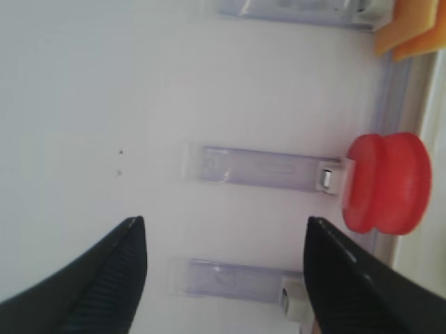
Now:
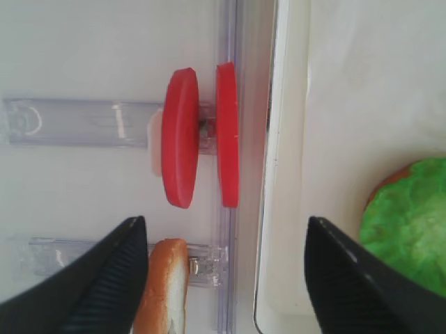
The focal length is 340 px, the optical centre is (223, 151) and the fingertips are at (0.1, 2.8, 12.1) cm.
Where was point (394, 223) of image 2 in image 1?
out of view
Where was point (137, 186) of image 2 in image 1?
[295, 221]
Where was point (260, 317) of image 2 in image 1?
out of view
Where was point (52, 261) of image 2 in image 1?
[205, 281]
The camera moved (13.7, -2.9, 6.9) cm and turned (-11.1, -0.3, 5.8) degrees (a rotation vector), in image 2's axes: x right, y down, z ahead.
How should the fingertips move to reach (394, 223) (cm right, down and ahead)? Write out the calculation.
Match in image 1: out of view, so can't triangulate
Estimated depth ≈ 23.8 cm
Right of the camera ≈ 11.8 cm
Down from the camera ≈ 5.0 cm
From the fingertips = (right, down, depth) - fingertips = (11.8, 5.0, 23.8) - (0.1, 2.8, 12.1) = (11.7, 2.2, 11.7) cm
Would closing now pinch that exact spot? no
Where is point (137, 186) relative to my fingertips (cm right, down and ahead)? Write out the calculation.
Match in image 1: (295, 221)
Lens distortion: small
With the camera's turn undone = (295, 221) rotated by (11.1, 0.3, -5.8) degrees = (299, 147)
Shift in x = 299 - 137 = 162 px
Pixels from centre = 299 - 223 = 76 px
Depth = (focal length · move right - pixels from centre · move ahead) / shift = (340 · 13.7 - 76 · 6.9) / 162 = (4658 - 524.4) / 162 = 4133.6 / 162 = 25.5 cm
Right of the camera = (x - centre x) · depth / focal length = (137 - 223) · 25.5 / 340 = -6.5 cm
Down from the camera = (y - centre y) · depth / focal length = (186 - 151) · 25.5 / 340 = 2.6 cm
From the fingertips = (right, down, depth) - fingertips = (-6.5, 2.6, 25.5) - (0.1, 2.8, 12.1) = (-6.6, -0.2, 13.4) cm
Would closing now pinch that exact spot? no
